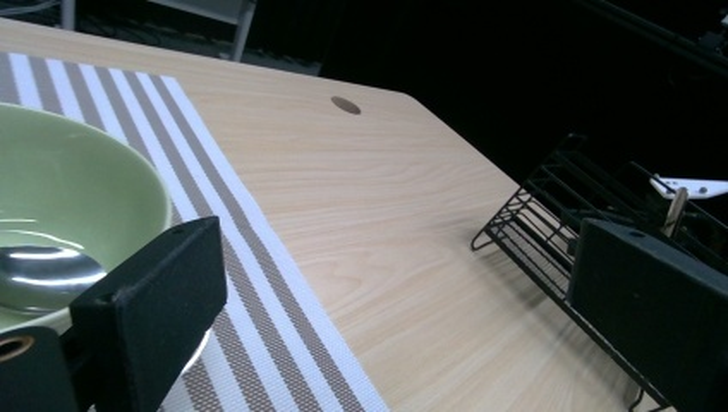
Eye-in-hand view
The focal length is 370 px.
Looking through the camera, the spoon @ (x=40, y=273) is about 0.164 meters away.
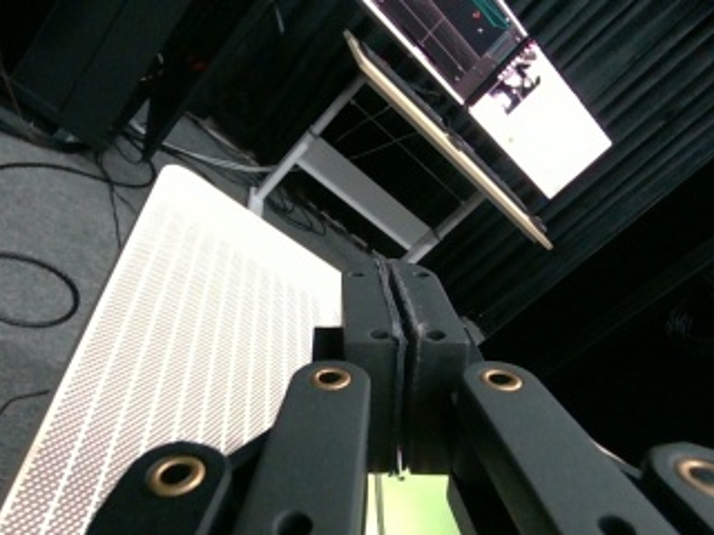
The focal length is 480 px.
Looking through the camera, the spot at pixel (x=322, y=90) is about 2.101 meters away.
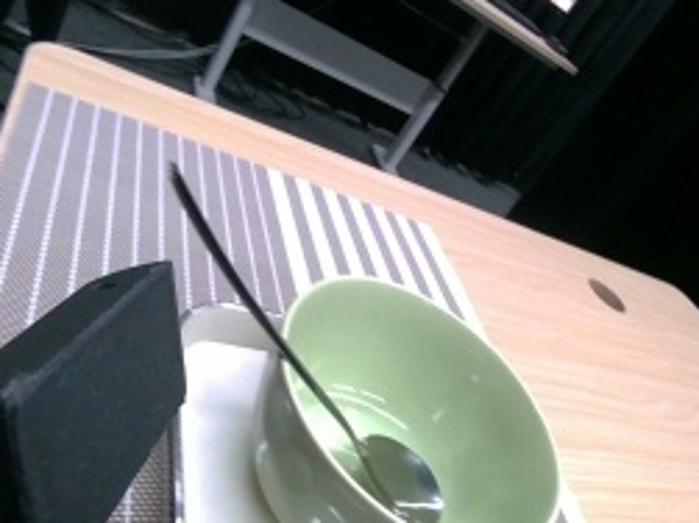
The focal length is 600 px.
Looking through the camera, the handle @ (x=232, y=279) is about 0.176 meters away.
